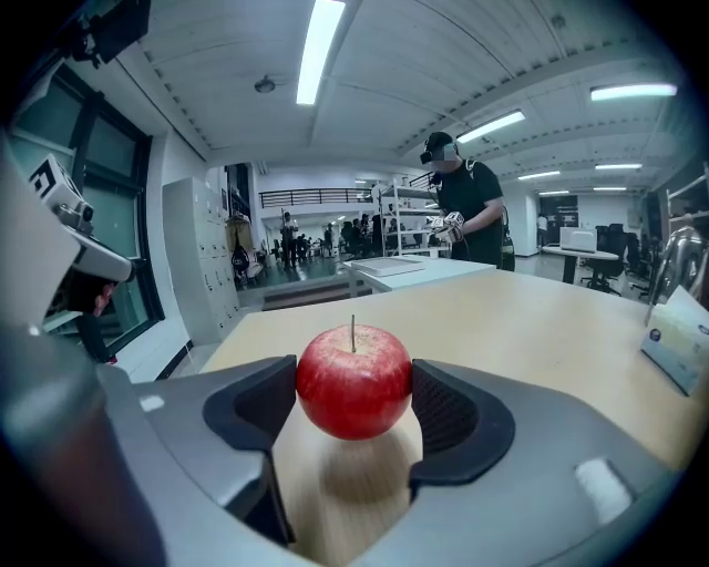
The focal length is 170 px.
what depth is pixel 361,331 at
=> 4 inches
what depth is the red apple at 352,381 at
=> 3 inches
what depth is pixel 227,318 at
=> 70 inches
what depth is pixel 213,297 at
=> 60 inches
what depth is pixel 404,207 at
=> 118 inches
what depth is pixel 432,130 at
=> 84 inches
